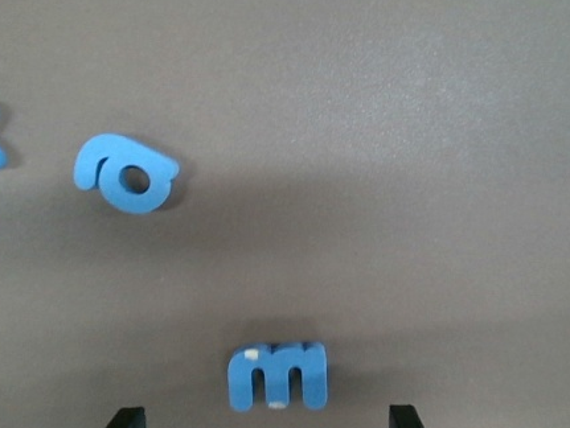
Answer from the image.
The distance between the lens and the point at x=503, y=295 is 0.188m.
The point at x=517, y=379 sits 0.190m from the camera.
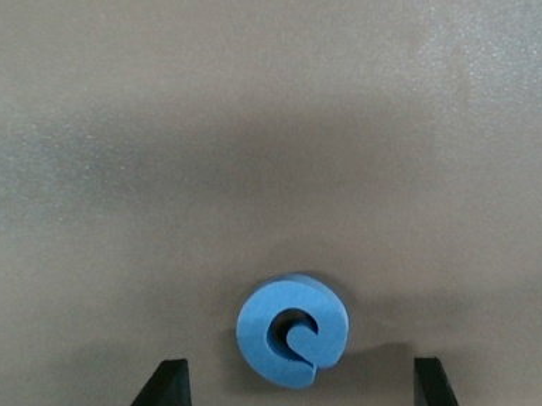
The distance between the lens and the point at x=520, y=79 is 0.145m.
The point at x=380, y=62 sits 0.151m from the camera.
